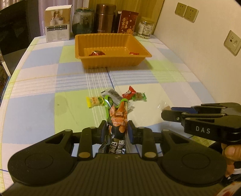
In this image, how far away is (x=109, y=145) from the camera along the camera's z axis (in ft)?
0.442

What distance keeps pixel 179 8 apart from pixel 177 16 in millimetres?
66

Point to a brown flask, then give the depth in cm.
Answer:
[104, 19], 50.0 cm

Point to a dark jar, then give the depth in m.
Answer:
(83,21), 0.463 m

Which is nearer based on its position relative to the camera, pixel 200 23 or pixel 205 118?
pixel 205 118

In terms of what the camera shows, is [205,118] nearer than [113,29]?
Yes

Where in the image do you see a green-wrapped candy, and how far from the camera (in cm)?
(139, 96), 31.7 cm

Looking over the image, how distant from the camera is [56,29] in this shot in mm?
426

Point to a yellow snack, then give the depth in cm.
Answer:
[95, 101], 28.4 cm

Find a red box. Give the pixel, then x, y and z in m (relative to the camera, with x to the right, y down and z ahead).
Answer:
(127, 22), at (0.054, -0.424, 0.551)

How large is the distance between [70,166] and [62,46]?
0.539m

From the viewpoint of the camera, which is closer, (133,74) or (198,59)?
(133,74)

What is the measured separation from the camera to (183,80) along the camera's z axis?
0.445m

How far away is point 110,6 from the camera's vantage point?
1.485 feet

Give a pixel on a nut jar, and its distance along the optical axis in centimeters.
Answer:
(146, 29), 61.2 centimeters

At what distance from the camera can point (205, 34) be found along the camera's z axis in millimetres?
372

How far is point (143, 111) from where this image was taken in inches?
11.92

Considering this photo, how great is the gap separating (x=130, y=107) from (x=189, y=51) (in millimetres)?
510

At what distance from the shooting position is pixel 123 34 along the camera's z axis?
482 millimetres

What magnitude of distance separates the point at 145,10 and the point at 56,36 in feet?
1.918

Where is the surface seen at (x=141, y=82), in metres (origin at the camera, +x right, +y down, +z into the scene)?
(0.081, -0.043, 0.377)

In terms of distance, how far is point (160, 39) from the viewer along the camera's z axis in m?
0.703

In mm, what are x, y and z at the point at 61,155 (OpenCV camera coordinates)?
(-34, 36, 54)
